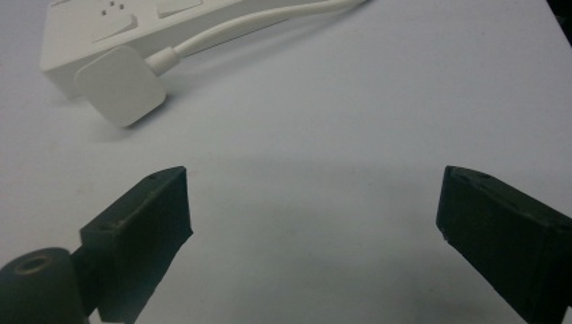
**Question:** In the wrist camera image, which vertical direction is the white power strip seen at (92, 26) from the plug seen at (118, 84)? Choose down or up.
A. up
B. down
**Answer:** A

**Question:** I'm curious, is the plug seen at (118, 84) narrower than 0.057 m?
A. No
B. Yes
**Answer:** B

